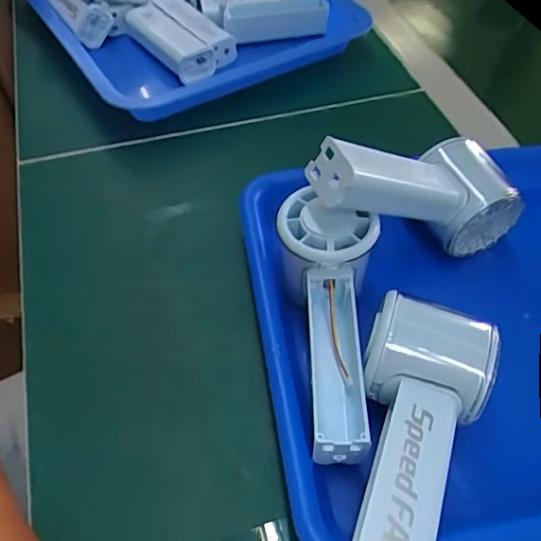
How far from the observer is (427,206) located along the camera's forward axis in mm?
313

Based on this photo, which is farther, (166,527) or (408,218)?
(408,218)

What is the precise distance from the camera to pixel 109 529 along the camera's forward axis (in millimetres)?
259

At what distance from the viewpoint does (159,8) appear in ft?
1.69

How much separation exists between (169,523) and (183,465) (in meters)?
0.03

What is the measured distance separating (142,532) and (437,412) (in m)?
0.15

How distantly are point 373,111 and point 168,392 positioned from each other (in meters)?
0.32

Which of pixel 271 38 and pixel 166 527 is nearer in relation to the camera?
pixel 166 527

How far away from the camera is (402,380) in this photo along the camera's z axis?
0.838 ft

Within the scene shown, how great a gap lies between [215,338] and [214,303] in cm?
2.5

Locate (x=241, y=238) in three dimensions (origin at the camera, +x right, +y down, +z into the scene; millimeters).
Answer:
(-20, -22, 369)

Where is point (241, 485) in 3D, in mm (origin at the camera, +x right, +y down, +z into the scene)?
(-15, 110, 271)

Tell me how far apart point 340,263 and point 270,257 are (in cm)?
5.9

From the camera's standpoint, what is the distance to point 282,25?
20.28 inches

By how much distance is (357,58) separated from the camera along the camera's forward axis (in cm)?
51.2

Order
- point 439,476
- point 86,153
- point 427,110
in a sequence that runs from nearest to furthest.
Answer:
point 439,476 < point 86,153 < point 427,110

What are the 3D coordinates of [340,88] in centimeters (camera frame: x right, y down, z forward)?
(6.3, -16.3, 47.6)

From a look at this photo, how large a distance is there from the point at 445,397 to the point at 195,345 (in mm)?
150

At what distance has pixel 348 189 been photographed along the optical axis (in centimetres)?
26.7

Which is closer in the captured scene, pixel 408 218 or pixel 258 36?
pixel 408 218

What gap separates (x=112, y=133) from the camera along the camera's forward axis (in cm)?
43.6

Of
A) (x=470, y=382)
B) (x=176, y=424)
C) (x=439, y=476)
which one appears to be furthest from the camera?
(x=176, y=424)

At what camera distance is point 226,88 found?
0.45 meters
